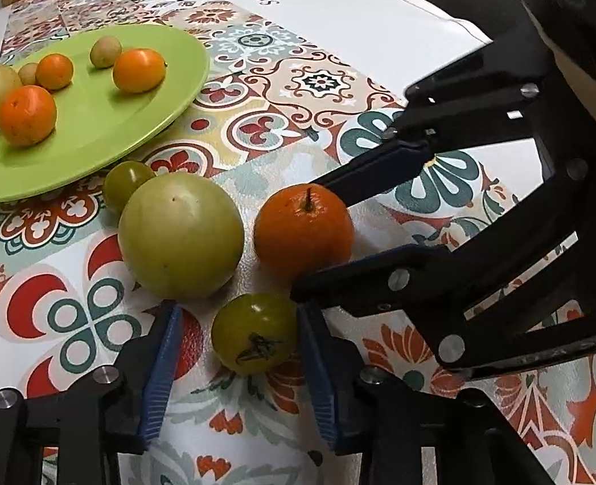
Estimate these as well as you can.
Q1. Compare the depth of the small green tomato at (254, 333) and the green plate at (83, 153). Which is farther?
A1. the green plate

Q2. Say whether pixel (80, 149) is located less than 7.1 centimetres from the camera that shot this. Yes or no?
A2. no

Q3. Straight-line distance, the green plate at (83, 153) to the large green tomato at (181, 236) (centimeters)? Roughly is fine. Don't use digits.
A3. ten centimetres

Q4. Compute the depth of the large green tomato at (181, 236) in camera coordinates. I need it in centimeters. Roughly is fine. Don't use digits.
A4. eleven centimetres

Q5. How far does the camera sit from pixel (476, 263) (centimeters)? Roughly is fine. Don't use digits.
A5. eight centimetres

